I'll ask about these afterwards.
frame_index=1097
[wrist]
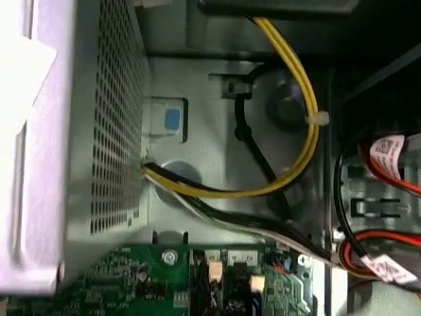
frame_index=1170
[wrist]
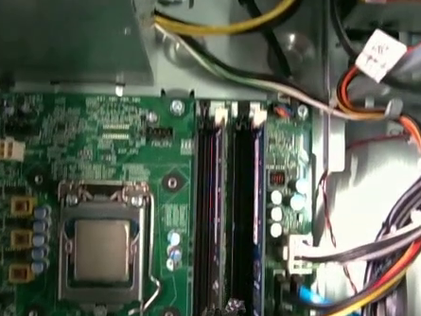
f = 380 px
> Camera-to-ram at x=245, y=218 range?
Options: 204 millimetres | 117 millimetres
204 millimetres
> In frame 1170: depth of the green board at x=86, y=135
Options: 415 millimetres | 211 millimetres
211 millimetres
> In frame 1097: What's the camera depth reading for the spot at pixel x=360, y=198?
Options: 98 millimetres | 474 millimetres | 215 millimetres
215 millimetres
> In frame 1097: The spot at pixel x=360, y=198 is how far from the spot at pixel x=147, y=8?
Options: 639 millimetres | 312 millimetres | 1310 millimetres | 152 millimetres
152 millimetres
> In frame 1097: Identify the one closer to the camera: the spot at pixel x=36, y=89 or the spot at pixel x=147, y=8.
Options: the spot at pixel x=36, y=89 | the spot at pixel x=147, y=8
the spot at pixel x=36, y=89
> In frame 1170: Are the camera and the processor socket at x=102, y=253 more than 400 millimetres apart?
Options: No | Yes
No
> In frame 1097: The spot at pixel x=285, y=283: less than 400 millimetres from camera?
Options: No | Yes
Yes
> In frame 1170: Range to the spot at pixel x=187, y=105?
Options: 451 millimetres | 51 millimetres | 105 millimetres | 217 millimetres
217 millimetres
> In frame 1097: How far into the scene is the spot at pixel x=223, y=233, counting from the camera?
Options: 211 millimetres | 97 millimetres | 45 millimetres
211 millimetres
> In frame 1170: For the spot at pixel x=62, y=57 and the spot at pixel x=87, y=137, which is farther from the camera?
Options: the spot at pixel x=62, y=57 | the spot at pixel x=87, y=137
the spot at pixel x=87, y=137
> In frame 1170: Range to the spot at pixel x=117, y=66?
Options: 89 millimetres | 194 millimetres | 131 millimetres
194 millimetres
